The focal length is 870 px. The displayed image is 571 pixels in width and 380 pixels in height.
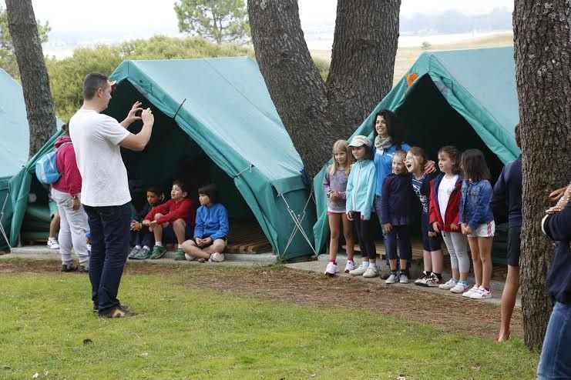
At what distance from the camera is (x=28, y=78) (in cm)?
1174

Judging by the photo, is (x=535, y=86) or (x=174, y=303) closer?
(x=535, y=86)

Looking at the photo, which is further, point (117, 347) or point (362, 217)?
point (362, 217)

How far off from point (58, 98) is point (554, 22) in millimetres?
21505

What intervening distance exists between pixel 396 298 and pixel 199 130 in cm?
332

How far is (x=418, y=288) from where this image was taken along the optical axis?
8.12 m

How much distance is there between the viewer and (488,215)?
24.6 feet

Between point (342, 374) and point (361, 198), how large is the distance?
3734mm

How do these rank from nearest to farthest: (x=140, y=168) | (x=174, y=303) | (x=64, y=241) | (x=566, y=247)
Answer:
(x=566, y=247), (x=174, y=303), (x=64, y=241), (x=140, y=168)

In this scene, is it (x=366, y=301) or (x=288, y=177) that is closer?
(x=366, y=301)

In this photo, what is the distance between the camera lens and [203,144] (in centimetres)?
987

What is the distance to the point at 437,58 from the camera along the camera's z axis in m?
8.41

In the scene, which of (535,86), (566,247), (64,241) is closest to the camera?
(566,247)

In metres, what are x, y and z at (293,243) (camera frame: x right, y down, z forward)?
(0.10, 0.60, 9.82)

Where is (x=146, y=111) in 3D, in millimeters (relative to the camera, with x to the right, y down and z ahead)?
(-1057, -596, 6668)

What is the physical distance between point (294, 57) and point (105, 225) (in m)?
4.05

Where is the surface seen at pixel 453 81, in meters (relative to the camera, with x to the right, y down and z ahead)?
(1.58, -1.03, 8.24)

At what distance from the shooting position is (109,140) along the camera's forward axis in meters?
6.54

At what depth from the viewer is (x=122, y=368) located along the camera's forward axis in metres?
5.27

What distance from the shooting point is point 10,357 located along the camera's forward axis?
18.6ft

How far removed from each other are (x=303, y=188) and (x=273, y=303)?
304 cm

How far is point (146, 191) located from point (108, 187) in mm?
4844

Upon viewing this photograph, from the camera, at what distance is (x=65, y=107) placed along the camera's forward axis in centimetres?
2447
